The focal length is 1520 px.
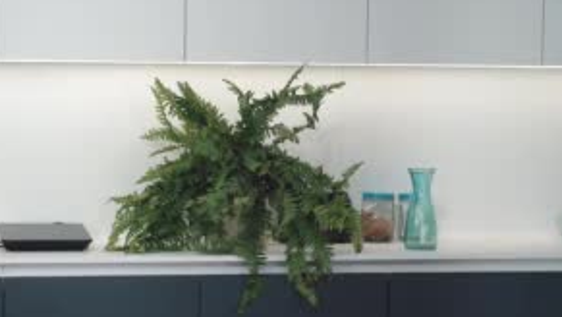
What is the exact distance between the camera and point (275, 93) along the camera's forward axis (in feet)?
15.6

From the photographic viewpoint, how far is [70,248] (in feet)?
15.1

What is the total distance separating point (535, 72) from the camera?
547 centimetres

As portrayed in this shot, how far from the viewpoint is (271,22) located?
4878 mm

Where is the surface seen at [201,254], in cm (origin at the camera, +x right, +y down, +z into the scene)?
(-24, 29, 463)

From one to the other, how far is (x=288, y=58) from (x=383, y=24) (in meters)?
0.34

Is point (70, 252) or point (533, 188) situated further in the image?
point (533, 188)

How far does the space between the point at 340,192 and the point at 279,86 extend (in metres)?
0.63

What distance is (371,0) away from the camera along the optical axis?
497cm

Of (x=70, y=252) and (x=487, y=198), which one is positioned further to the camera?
(x=487, y=198)

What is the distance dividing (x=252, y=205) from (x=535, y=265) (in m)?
0.96

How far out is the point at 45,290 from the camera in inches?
175

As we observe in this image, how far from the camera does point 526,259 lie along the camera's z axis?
4872 mm

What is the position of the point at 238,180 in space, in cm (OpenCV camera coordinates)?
(-13, 7, 466)

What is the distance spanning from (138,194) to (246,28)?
0.63 m

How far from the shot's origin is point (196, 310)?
456 cm

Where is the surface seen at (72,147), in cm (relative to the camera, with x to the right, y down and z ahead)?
(-70, -4, 505)

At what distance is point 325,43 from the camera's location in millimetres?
4938

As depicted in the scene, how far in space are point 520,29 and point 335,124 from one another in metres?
0.70

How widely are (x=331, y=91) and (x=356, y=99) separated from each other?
46 cm
